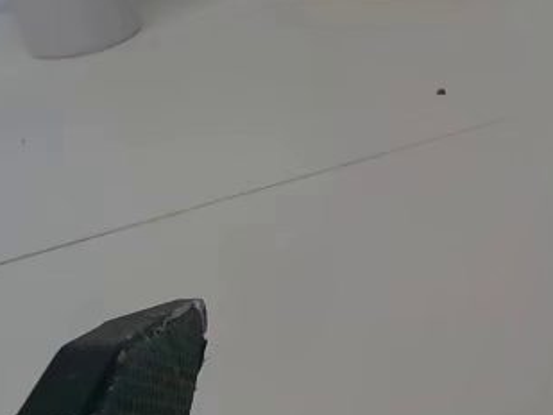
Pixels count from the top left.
Input: In three-dimensional space, how far apart are pixel <70, 285> and pixel <74, 65>, in centimeters?
Output: ~25.4 cm
Input: What distance is pixel <154, 49> from the camera at, in centimeters?
Output: ~48.7 cm
Input: Which sits in front relative to the camera, pixel <43, 267> or pixel <43, 408>?
Output: pixel <43, 408>
Input: How far is pixel <74, 65> from me, looking through this camera, in centimeters?
Output: ~48.5 cm
Input: What's the spatial distance between pixel <519, 169> and pixel <43, 408>, in centimeters?
Output: ~23.5 cm
Input: Pixel <154, 49> and pixel <38, 242>: distance, in centimeters?
Output: ~22.3 cm
Input: What's the range from the camera to pixel <38, 242>, in centimeters?
Output: ~29.8 cm
